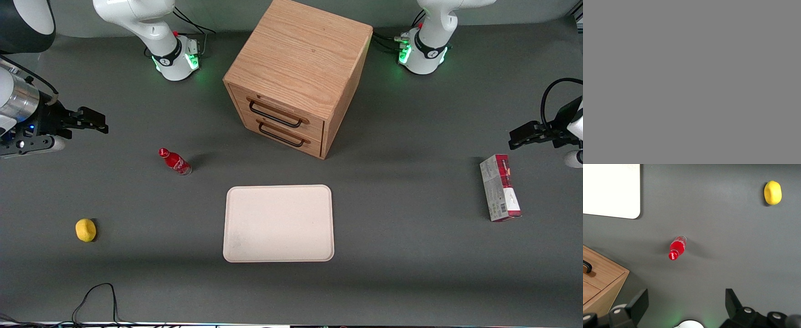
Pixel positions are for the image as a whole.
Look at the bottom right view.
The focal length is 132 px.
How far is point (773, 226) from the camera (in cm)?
54.9
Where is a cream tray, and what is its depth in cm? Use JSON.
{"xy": [610, 189], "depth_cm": 52.2}
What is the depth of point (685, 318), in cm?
69.2
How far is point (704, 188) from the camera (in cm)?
51.6
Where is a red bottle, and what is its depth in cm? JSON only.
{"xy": [676, 247], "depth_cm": 42.9}
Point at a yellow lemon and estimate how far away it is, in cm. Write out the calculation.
Pixel: (772, 192)
Opposite edges: (770, 180), (774, 204)
Apparent size = √((774 - 770)² + (204 - 180)²) = 24 px
Physical size ≈ 8.8 cm
Distance = focal length × physical size / apparent size = 132 × 8.8 / 24 = 48.4 cm
